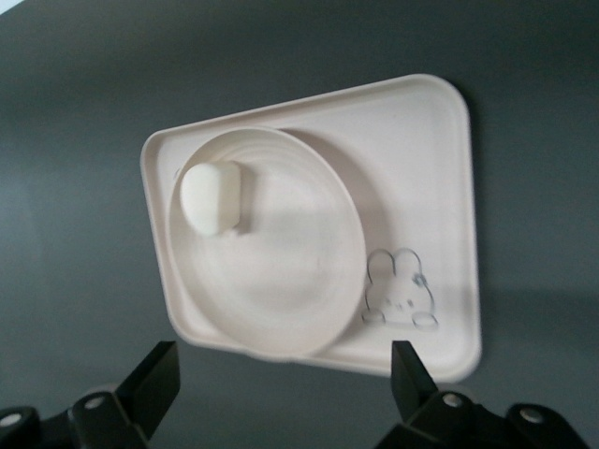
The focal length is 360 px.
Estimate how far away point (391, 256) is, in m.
0.276
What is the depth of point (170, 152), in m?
0.359
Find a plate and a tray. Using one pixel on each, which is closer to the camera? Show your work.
Plate: pixel (277, 281), depth ≈ 32.4 cm
Tray: pixel (394, 136), depth ≈ 26.0 cm
Comparison: 26.0 < 32.4
Closer: tray
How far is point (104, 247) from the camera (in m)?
0.430
